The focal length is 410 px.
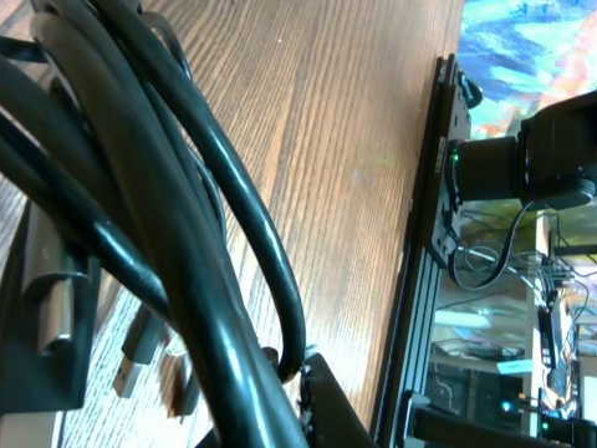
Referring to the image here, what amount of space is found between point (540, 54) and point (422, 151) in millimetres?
699

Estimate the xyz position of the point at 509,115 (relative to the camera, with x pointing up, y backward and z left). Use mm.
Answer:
(287, -1063, -556)

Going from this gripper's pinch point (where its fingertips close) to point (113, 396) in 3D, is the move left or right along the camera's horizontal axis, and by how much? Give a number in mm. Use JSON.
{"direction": "left", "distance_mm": 72}

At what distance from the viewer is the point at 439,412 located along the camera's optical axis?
0.349m

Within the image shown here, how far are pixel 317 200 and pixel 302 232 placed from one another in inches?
1.06

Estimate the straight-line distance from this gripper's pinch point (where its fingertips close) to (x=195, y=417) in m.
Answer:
0.122

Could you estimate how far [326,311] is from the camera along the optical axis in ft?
0.928

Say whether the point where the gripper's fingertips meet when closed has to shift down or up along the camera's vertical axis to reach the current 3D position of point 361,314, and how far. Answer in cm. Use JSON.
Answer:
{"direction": "down", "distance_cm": 3.8}

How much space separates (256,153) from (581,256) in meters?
1.539

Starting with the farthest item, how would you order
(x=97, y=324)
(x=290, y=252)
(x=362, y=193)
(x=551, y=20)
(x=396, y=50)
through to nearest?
(x=551, y=20)
(x=396, y=50)
(x=362, y=193)
(x=290, y=252)
(x=97, y=324)

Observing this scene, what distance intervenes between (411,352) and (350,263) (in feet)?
0.364

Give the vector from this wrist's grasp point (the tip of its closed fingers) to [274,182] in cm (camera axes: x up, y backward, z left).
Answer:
(5.9, -14.4, 1.3)

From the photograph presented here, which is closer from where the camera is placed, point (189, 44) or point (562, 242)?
point (189, 44)

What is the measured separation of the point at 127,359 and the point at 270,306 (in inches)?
3.51

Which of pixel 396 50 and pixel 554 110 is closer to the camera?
pixel 554 110

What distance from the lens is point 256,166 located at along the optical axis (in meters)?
0.227

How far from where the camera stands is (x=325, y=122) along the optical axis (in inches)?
11.16

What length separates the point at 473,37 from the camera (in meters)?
0.916

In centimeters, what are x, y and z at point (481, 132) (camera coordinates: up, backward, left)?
(25.6, -113.0, -51.3)

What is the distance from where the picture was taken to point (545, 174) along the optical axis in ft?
1.078

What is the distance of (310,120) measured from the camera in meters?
0.270

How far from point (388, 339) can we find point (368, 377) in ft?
0.135

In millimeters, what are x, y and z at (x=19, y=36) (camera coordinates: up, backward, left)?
(63, -134, 94)

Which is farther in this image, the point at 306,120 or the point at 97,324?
the point at 306,120

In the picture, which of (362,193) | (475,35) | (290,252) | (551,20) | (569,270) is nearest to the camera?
(290,252)

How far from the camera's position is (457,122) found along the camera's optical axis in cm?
43.6

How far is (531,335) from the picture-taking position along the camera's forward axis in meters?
1.233
